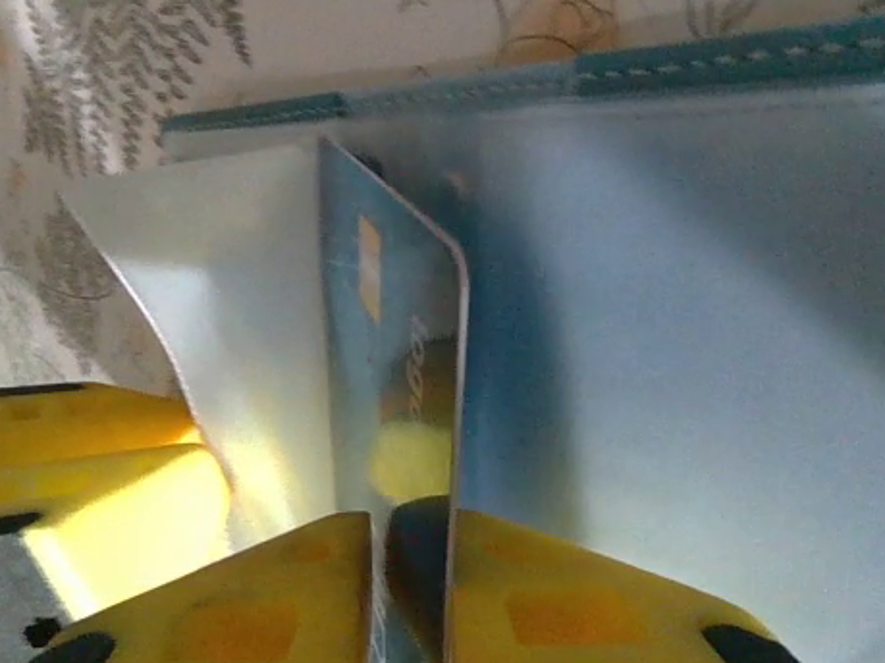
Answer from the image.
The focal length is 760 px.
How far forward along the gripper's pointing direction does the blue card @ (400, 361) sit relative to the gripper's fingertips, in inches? 0.6
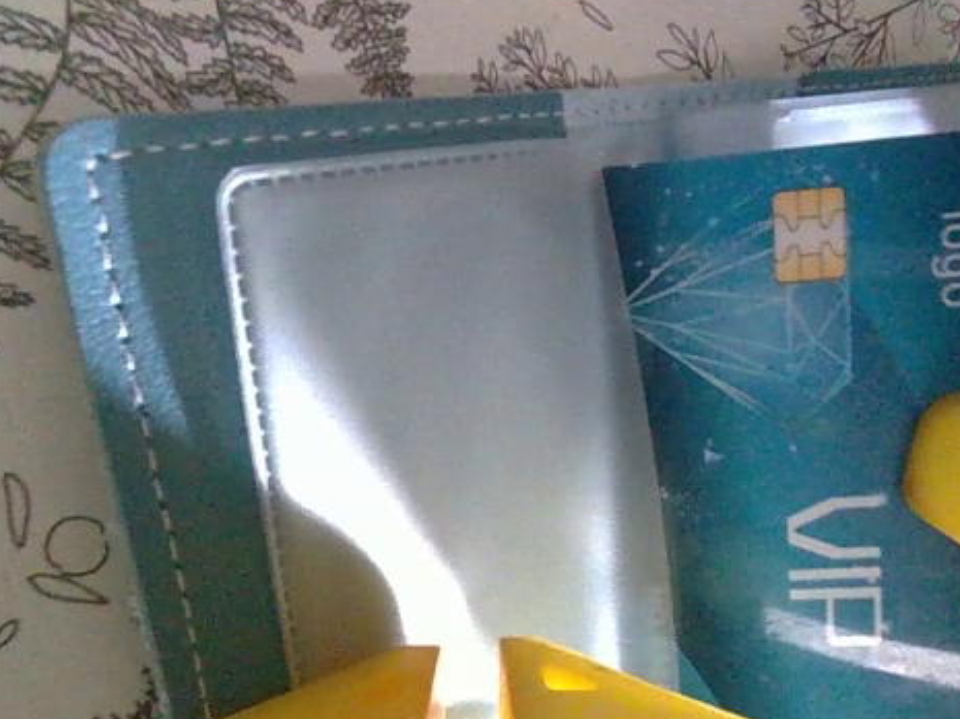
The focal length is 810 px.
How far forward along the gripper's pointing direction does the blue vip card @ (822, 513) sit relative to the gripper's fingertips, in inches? 0.7
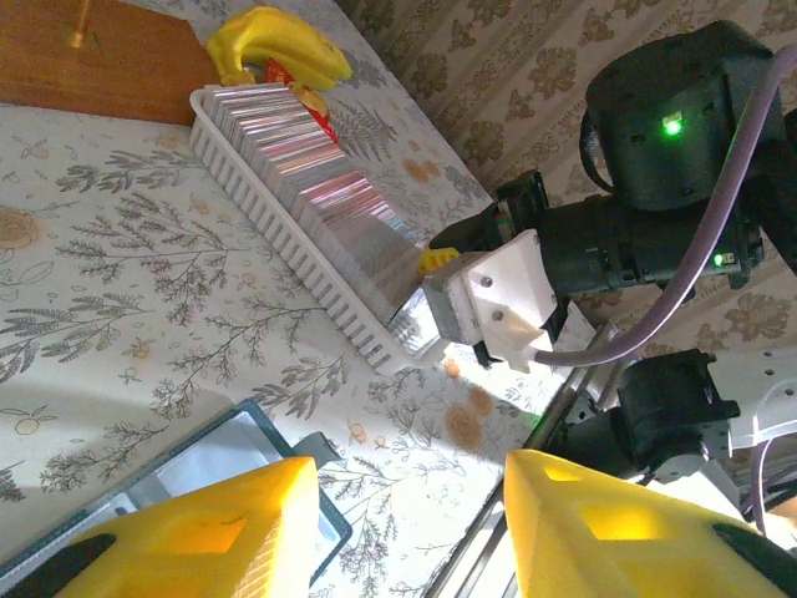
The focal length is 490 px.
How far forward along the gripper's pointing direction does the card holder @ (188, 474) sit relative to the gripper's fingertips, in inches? 4.4
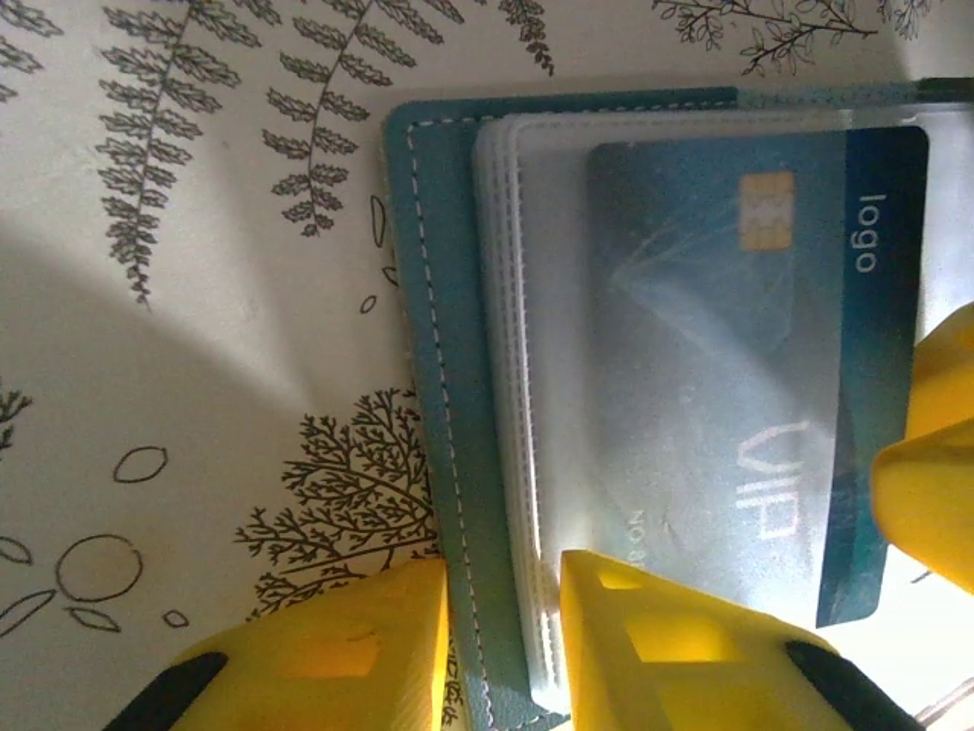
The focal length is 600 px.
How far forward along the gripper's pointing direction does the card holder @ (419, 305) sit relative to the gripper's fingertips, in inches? 0.4
